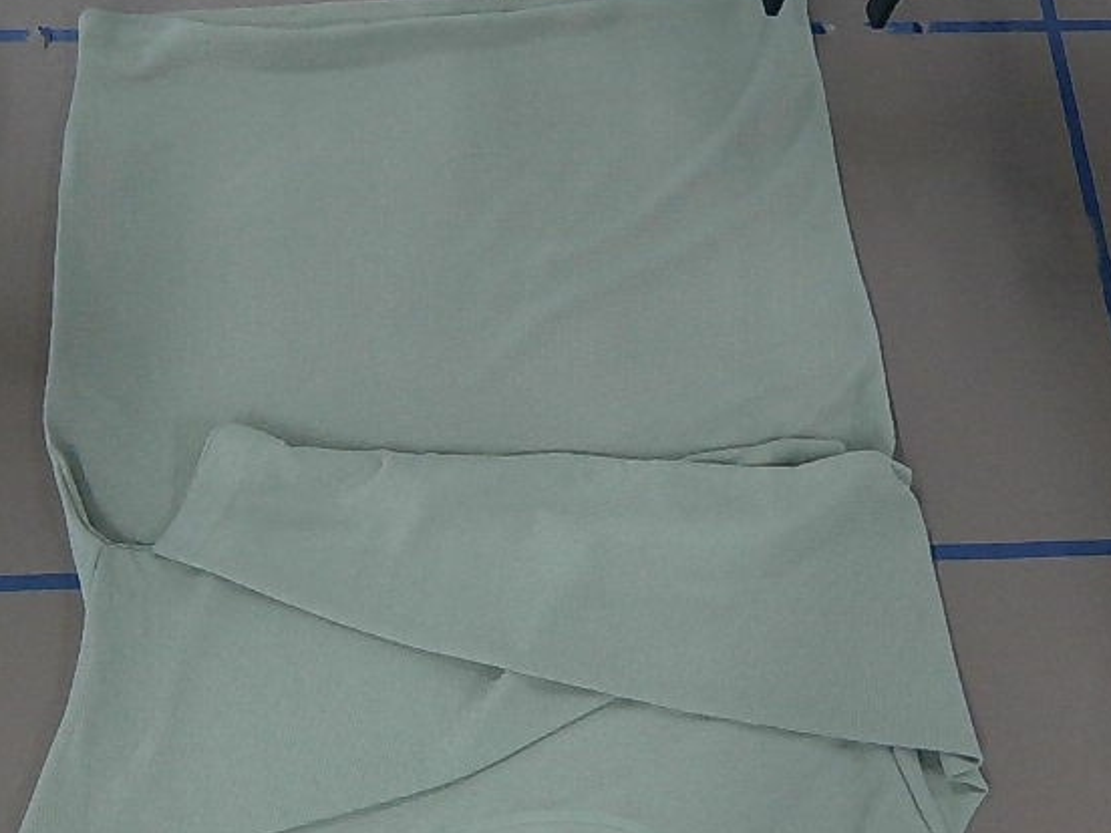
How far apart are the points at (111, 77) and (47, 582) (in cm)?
36.0
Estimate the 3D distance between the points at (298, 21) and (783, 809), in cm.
62.9
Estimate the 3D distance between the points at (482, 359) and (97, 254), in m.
0.260
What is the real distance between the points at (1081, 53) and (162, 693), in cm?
76.3
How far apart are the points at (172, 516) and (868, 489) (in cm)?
41.6
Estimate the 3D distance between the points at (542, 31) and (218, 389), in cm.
34.2
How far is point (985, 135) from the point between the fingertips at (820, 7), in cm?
15.5
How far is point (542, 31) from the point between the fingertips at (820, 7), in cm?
19.8
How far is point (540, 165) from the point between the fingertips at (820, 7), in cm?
21.5
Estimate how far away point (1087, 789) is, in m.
0.792
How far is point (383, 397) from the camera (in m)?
0.873
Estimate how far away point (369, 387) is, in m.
0.875
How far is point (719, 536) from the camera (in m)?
0.816
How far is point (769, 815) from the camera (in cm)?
77.9
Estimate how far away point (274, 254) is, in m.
0.915
